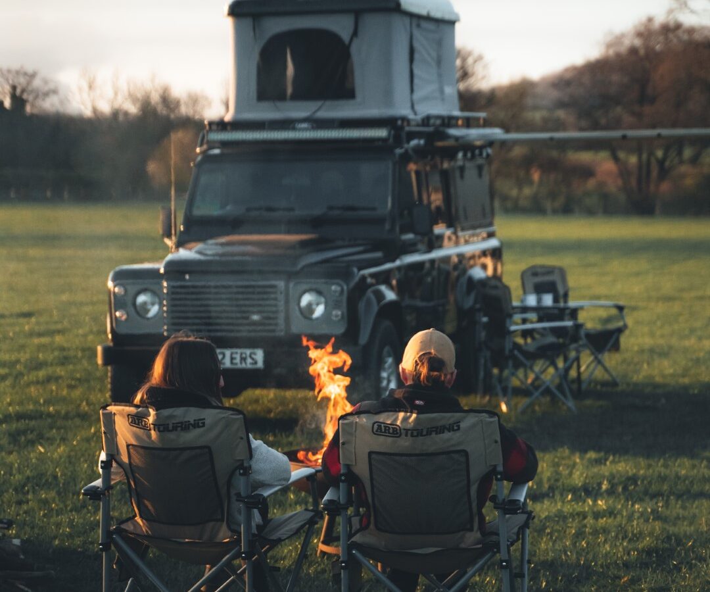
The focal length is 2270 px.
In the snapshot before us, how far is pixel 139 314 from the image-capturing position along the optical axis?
1742cm

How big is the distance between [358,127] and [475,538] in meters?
10.9

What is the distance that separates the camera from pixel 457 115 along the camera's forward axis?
73.2ft

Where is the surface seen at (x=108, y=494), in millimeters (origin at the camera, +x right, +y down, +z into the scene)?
(-944, 761, 8696)

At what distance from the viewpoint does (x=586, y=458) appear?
15.6 meters

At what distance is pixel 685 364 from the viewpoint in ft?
80.8

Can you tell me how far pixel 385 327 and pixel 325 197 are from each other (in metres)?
1.58

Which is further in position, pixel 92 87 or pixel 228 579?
pixel 92 87

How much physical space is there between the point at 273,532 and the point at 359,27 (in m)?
11.3

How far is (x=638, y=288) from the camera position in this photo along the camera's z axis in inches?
1709

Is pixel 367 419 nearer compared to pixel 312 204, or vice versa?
pixel 367 419

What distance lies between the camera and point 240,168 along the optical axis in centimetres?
1896

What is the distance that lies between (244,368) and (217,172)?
2.74 m

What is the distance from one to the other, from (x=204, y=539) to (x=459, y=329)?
12.4 meters

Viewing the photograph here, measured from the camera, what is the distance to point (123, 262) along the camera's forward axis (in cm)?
5322

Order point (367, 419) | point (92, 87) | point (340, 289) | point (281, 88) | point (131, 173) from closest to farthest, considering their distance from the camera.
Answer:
1. point (367, 419)
2. point (340, 289)
3. point (281, 88)
4. point (92, 87)
5. point (131, 173)

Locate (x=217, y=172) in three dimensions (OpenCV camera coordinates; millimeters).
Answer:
(-1149, -1034, 19060)

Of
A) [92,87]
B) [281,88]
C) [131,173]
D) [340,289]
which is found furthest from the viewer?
[131,173]

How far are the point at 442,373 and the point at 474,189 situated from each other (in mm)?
14357

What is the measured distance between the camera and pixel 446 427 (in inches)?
317

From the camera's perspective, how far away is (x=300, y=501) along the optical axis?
13.4 m

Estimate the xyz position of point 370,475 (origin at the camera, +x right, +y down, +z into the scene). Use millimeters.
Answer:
(56, 654, 8262)
